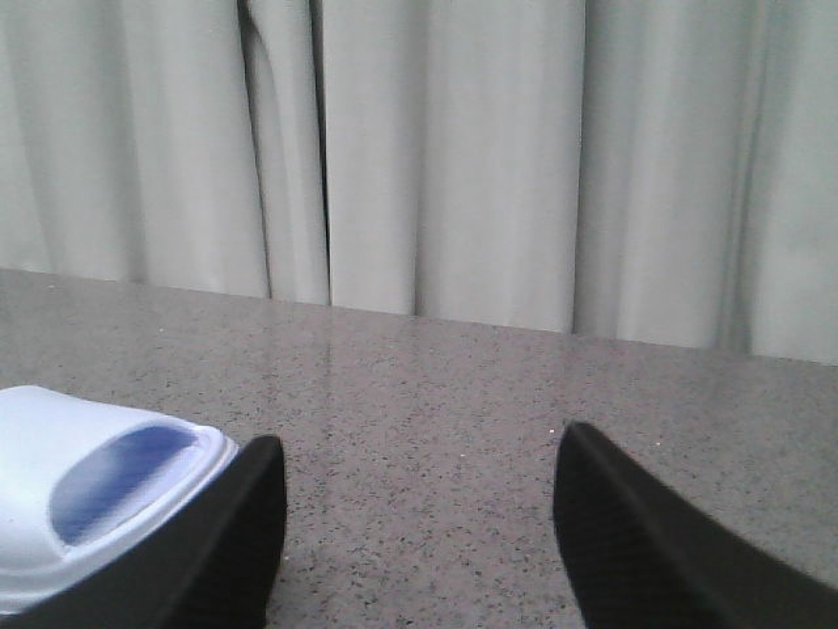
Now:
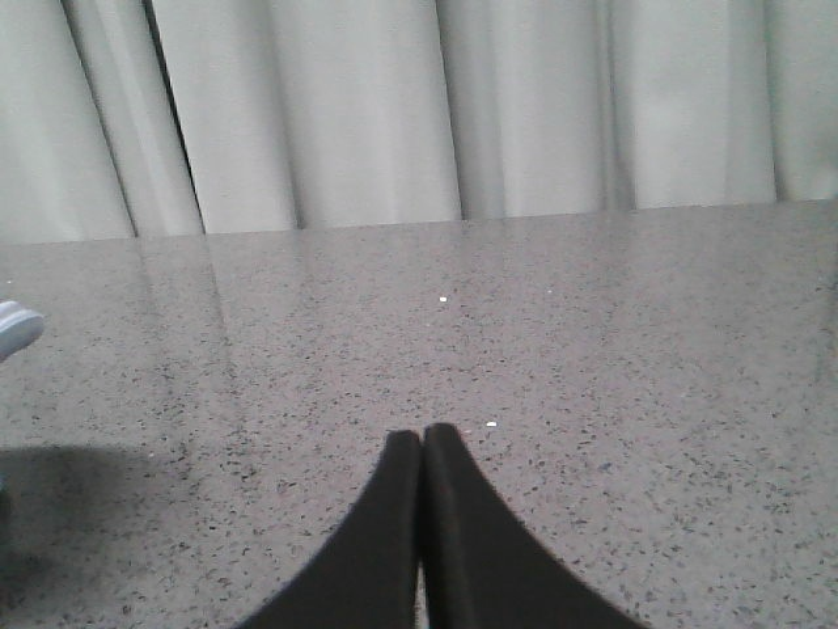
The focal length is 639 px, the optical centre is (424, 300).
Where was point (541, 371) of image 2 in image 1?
hidden
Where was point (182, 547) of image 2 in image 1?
out of view
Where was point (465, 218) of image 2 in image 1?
[575, 332]
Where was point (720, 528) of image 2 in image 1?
out of view
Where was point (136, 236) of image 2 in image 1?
[270, 297]
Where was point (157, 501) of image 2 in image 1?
[292, 612]
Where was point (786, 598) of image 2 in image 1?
out of view
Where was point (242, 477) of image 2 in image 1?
[365, 603]
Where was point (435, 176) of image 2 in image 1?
[553, 289]
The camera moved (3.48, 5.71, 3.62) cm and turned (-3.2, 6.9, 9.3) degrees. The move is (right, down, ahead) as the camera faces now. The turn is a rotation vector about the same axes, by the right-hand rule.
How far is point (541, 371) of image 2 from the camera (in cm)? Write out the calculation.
Same point in image 1: hidden, so can't triangulate
Estimated depth ≈ 33.7 cm
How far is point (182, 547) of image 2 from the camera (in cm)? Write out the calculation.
Same point in image 1: out of view, so can't triangulate
Estimated depth ≈ 23.8 cm
